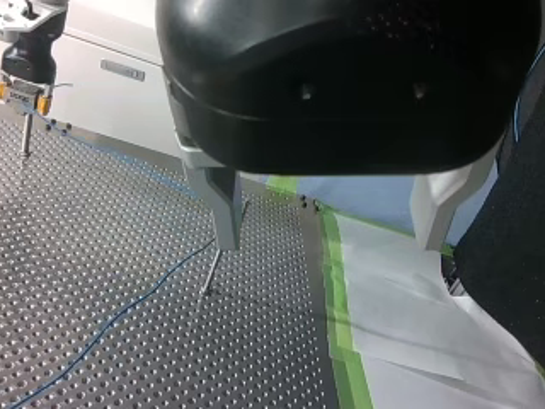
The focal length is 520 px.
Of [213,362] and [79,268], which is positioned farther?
[79,268]

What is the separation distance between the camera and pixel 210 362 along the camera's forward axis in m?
0.657

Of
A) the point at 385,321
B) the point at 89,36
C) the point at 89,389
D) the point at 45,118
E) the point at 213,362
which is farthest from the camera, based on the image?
the point at 89,36

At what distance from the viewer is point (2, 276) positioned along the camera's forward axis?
66.3cm

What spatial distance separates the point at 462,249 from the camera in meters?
1.161

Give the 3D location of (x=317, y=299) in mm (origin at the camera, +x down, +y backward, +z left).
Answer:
(156, -846, -74)

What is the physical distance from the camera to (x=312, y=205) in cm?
112.6

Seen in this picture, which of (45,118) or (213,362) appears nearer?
(213,362)

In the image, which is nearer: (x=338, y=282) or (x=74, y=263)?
(x=74, y=263)

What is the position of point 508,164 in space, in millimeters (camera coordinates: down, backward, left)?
(-86, -1100, -505)

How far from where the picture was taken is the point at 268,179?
1150 mm

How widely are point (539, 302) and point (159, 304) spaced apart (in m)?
0.683

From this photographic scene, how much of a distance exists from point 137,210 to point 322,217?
15.68 inches

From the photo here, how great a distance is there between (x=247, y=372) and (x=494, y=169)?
1054 mm

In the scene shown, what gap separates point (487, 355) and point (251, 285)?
0.441 m

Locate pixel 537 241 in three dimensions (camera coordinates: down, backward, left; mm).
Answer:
(69, -960, -498)

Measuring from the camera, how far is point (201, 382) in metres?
0.626

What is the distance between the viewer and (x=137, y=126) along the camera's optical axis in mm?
1532

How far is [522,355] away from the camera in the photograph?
926mm

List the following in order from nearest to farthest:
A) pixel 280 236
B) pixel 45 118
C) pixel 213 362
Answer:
pixel 213 362
pixel 280 236
pixel 45 118

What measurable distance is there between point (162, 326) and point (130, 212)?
0.846 feet

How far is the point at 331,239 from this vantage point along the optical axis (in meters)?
1.028

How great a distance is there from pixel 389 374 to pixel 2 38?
70.2 cm
